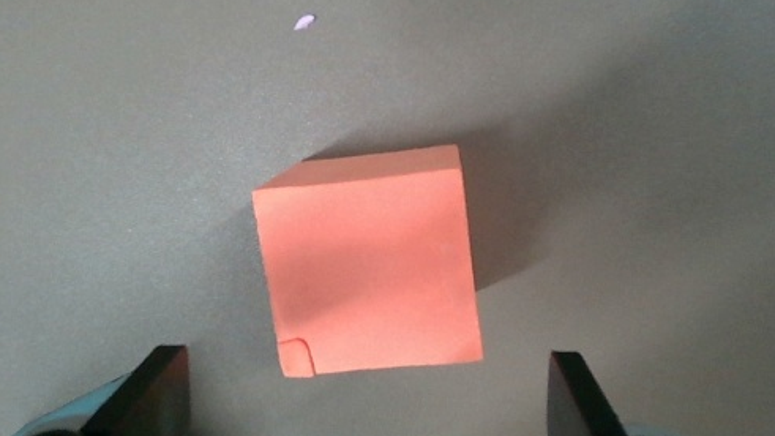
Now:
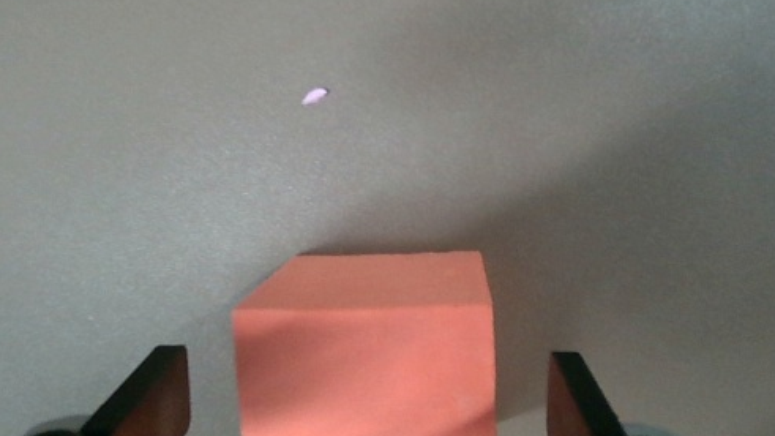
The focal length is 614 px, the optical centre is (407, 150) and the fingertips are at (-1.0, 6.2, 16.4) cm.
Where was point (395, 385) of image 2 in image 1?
[387, 238]
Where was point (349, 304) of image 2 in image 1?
[347, 179]
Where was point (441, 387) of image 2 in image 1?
[424, 236]
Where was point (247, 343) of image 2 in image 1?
[266, 217]
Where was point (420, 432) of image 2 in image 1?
[410, 272]
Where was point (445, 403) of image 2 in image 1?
[429, 249]
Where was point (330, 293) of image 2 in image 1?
[331, 176]
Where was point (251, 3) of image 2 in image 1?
out of view
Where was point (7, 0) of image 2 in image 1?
out of view
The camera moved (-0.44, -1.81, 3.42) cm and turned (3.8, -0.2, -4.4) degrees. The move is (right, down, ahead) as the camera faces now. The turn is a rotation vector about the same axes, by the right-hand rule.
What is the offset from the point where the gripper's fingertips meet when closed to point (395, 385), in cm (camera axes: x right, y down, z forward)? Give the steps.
Same point in image 1: (387, 238)
Lens distortion: small
With the camera's turn undone = (387, 238) rotated by (-3.8, 0.2, 4.4) degrees = (381, 278)
Disparity in y = 278 - 385 = -107 px
Pixels from centre = 278 - 150 = 128 px
Depth = (focal length * move down - pixels from centre * move ahead) / disparity = (614 * (-1.81) - 128 * 3.42) / (-107) = (-1111.34 - 437.76) / (-107) = -1549.1 / (-107) = 14.5 cm
Right of the camera = (x - centre x) * depth / focal length = (395 - 407) * 14.5 / 614 = -0.3 cm
Down from the camera = (y - centre y) * depth / focal length = (385 - 150) * 14.5 / 614 = 5.5 cm
From the fingertips = (right, down, depth) - fingertips = (-0.3, 5.5, 14.5) - (-1.0, 6.2, 16.4) = (0.7, -0.7, -1.9) cm
Is that point where the fingertips would close? yes
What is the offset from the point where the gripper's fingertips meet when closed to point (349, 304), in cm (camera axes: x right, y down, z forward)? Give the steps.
Same point in image 1: (347, 179)
Lens distortion: small
With the camera's turn undone = (347, 179) rotated by (-3.8, 0.2, 4.4) degrees = (345, 215)
Disparity in y = 215 - 304 = -89 px
Pixels from centre = 215 - 150 = 65 px
Depth = (focal length * move down - pixels from centre * move ahead) / disparity = (614 * (-1.81) - 65 * 3.42) / (-89) = (-1111.34 - 222.3) / (-89) = -1333.64 / (-89) = 15.0 cm
Right of the camera = (x - centre x) * depth / focal length = (349 - 407) * 15.0 / 614 = -1.4 cm
Down from the camera = (y - centre y) * depth / focal length = (304 - 150) * 15.0 / 614 = 3.8 cm
From the fingertips = (right, down, depth) - fingertips = (-1.4, 3.8, 15.0) - (-1.0, 6.2, 16.4) = (-0.4, -2.4, -1.4) cm
Is that point where the fingertips would close? no
